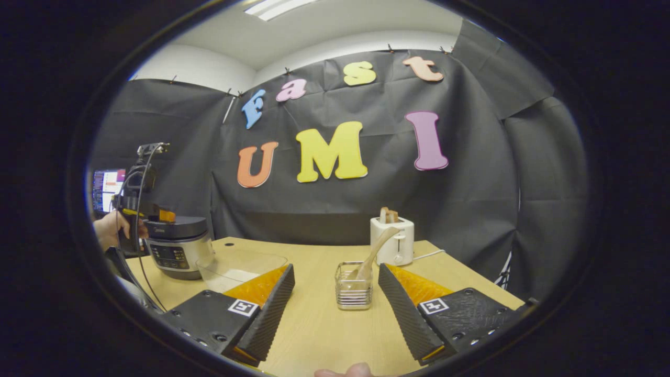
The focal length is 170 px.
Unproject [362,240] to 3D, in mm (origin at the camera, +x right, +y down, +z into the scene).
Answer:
(139, 191, 778)

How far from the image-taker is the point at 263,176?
0.957 m

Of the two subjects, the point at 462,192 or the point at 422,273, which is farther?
the point at 462,192

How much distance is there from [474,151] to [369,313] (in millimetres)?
822

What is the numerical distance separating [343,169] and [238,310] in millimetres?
770

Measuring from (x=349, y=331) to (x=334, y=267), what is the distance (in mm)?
334

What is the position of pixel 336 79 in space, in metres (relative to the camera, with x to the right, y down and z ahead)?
(0.022, -0.879, 0.802)

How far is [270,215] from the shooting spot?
92.5 cm

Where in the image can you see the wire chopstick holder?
(354, 285)

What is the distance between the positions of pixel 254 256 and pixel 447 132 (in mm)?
1062

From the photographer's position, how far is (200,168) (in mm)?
1011

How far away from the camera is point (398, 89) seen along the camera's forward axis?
666 millimetres

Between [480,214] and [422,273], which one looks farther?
[480,214]

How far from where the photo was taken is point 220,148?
112.5cm

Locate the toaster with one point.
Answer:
[391, 239]

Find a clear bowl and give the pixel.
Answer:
[242,268]

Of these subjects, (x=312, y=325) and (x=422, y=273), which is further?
(x=422, y=273)

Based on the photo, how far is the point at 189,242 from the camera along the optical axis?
34.1 centimetres

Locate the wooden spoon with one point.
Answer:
(372, 256)

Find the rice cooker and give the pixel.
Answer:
(176, 243)

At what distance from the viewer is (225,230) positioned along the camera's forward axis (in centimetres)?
108.2

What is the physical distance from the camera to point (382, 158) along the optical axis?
0.722 meters
